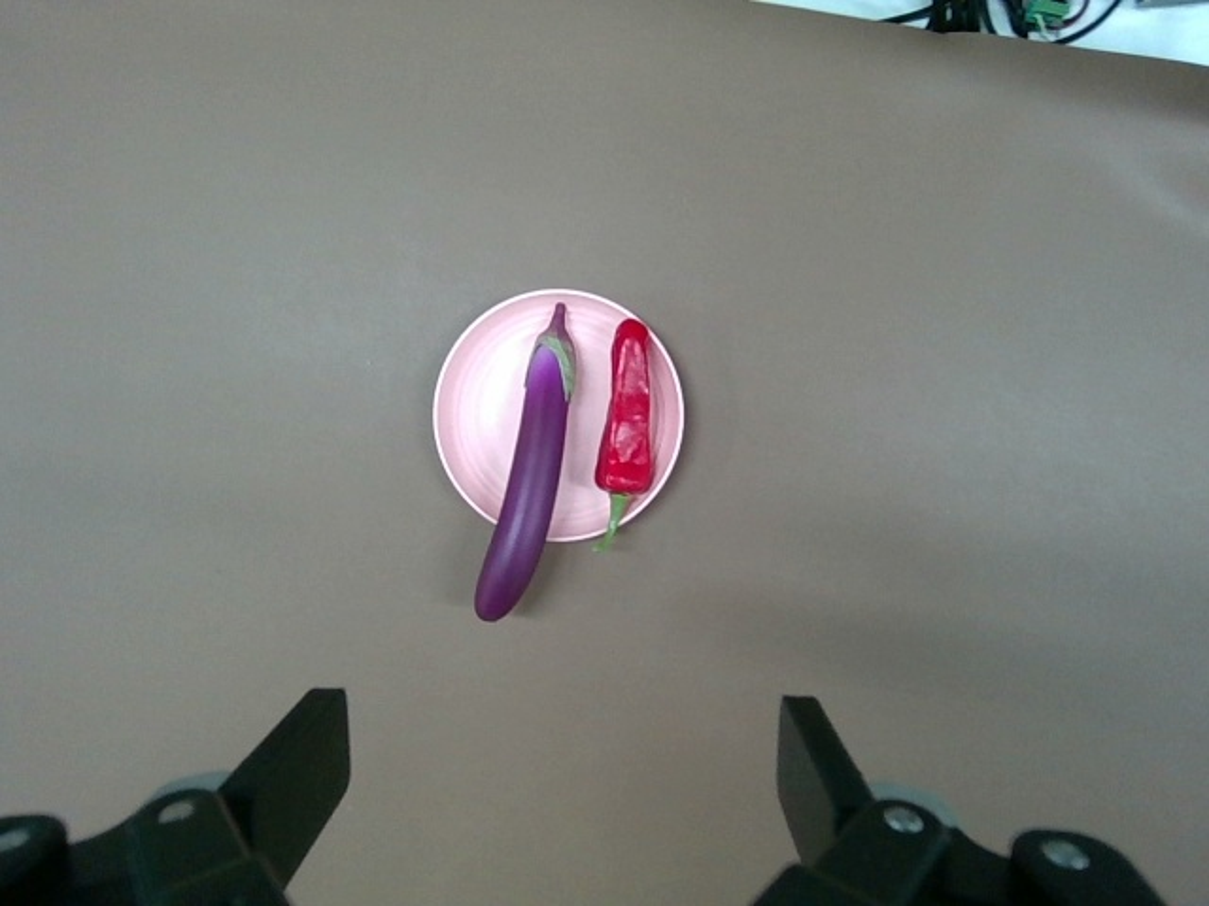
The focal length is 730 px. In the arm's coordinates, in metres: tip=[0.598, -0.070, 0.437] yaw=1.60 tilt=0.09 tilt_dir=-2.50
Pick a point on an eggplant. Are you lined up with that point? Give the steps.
Eggplant: pixel (518, 538)
Spot straight below the gripper: (628, 529)
Gap right in the image ≈ -0.078 m
Gap up in the image ≈ 0.001 m
Image right, in the arm's axes = (cos(yaw), sin(yaw)) = (cos(1.60), sin(1.60)) = (-0.029, 1.000)
Image up, in the arm's axes = (-sin(yaw), cos(yaw)) = (-1.000, -0.029)
Move = gap right * image right + gap up * image up = -0.078 * (-0.029, 1.000) + 0.001 * (-1.000, -0.029) = (0.001, -0.078) m
Goal = tip + move = (0.598, -0.070) + (0.001, -0.078) = (0.599, -0.148) m
Distance to move = sqrt(0.001^2 + (-0.078)^2) = 0.078 m
Lined up (within 0.02 m)? 0.078 >= 0.02, so no
